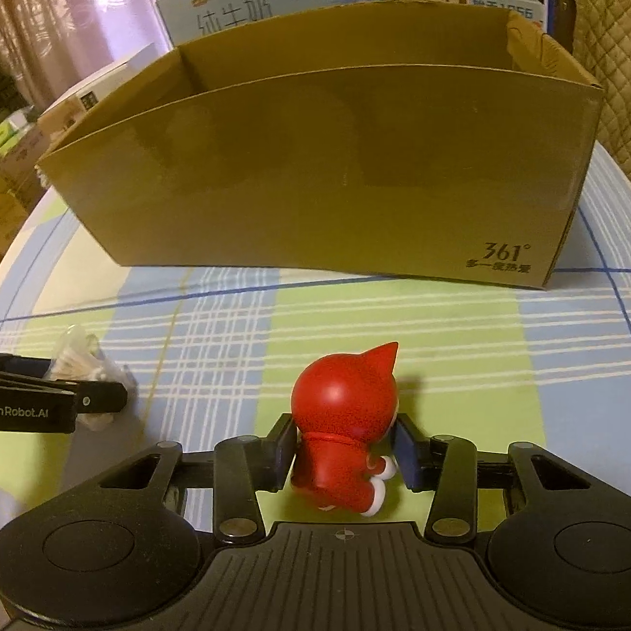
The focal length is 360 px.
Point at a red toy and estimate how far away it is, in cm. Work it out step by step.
Pixel: (343, 397)
Endpoints: (343, 507), (345, 353)
Span in pixels = √((345 − 343)² + (507 − 353)²) = 154 px
Physical span ≈ 5.5 cm
Distance = focal length × physical span ÷ span in pixels = 360 × 5.5 ÷ 154 = 12.9 cm
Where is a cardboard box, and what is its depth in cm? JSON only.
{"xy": [416, 139], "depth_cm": 12.9}
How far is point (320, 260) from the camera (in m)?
0.21
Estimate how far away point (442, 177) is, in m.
0.14
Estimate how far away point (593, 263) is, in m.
0.20
